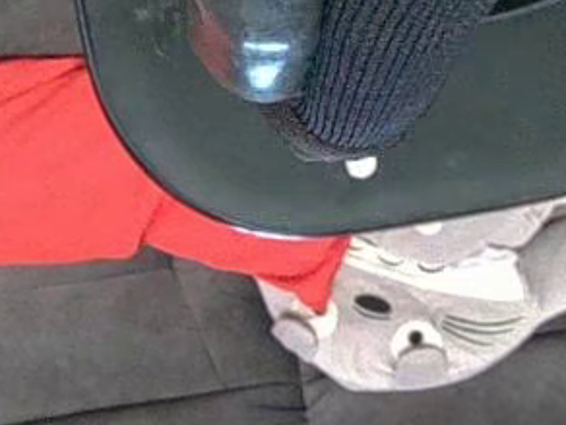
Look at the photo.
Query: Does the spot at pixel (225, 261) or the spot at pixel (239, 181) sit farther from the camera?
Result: spot at pixel (225, 261)
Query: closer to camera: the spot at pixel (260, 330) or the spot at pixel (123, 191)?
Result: spot at pixel (123, 191)
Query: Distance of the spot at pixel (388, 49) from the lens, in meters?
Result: 0.069
